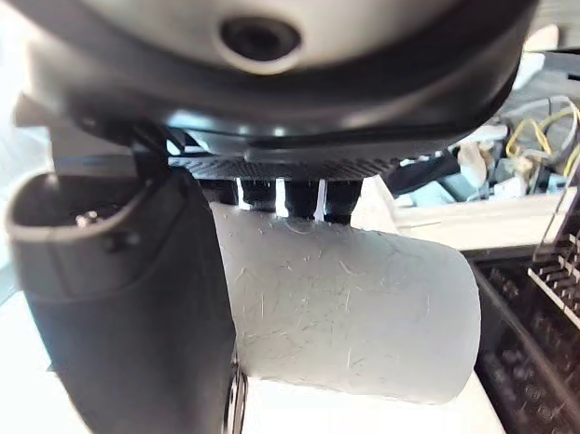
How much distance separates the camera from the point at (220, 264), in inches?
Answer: roughly 2.9 in
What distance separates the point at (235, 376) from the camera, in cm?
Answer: roughly 8.5 cm
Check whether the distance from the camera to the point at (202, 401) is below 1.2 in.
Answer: no
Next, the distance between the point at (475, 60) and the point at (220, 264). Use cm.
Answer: roughly 6.7 cm
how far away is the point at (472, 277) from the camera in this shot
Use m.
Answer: roughly 0.107 m
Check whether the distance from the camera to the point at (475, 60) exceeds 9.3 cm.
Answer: no
